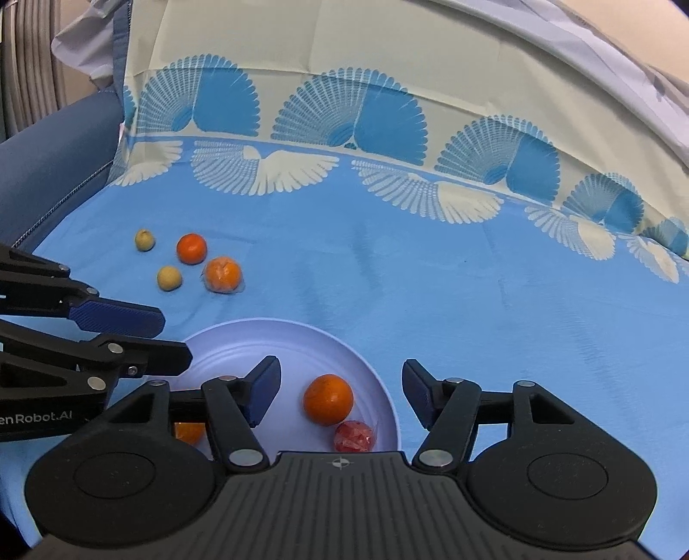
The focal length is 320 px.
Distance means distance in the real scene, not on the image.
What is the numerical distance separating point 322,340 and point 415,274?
0.508 feet

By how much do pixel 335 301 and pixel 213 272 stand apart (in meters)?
0.130

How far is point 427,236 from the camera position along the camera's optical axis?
0.425 meters

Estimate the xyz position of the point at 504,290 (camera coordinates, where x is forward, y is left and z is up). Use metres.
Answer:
(0.365, -0.203, -0.001)

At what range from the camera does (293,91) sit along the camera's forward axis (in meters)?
0.484

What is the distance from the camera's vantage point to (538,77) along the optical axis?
0.422m

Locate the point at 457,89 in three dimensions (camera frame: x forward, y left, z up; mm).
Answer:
(463, -206, 354)

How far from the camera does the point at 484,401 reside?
8.7 cm

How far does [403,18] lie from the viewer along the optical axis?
397 mm

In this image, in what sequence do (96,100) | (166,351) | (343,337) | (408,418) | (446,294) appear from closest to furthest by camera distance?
(166,351) → (408,418) → (343,337) → (446,294) → (96,100)

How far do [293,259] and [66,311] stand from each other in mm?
268

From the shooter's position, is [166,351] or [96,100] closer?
[166,351]

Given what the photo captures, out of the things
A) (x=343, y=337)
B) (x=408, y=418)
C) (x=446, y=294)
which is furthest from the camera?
(x=446, y=294)

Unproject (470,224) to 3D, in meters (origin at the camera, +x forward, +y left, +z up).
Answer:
(0.461, -0.198, 0.100)

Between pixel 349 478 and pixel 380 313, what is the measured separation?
27.3 centimetres

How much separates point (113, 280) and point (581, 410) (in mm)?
541

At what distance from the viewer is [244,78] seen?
1.526ft

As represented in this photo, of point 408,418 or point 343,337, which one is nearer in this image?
point 408,418

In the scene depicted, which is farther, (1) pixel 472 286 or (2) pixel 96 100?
(2) pixel 96 100

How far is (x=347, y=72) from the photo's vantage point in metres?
0.461

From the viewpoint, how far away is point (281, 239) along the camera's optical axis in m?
0.392

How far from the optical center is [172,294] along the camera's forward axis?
0.314m
